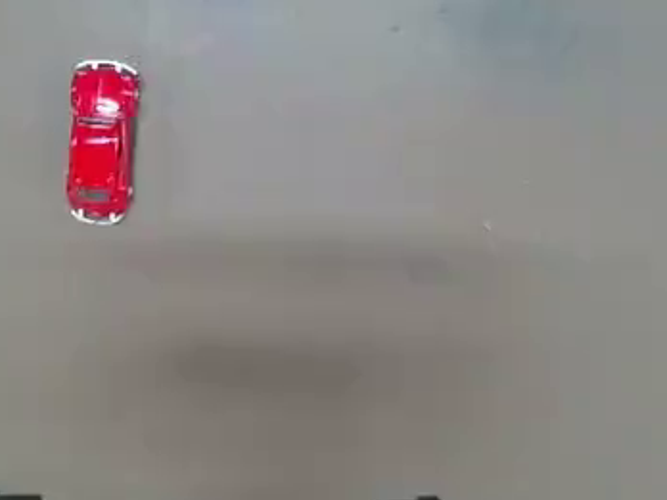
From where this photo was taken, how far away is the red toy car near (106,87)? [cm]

Its depth is about 51.2 centimeters.

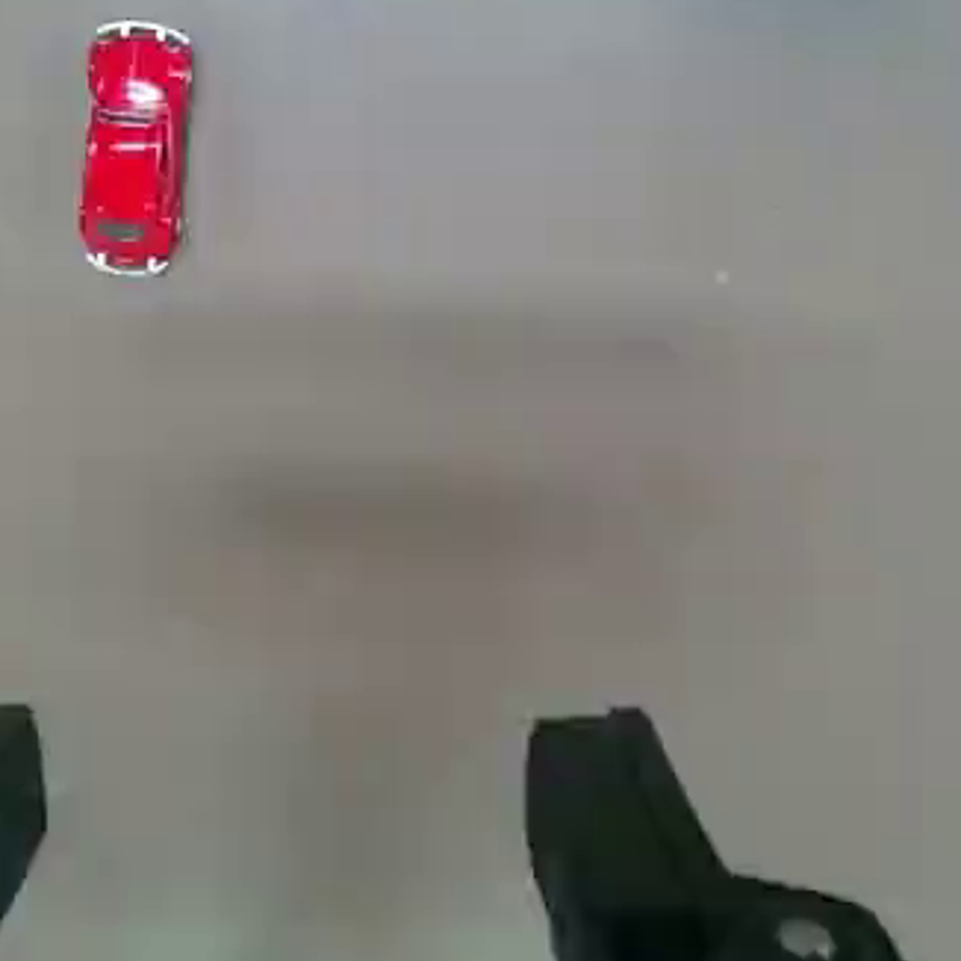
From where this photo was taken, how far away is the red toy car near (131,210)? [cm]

Its depth is about 51.9 centimeters.

